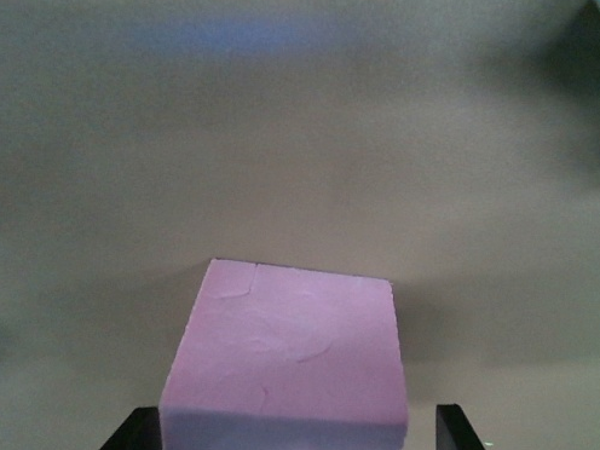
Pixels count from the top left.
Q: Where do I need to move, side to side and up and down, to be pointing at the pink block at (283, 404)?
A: 1 mm to the left, 25 mm up
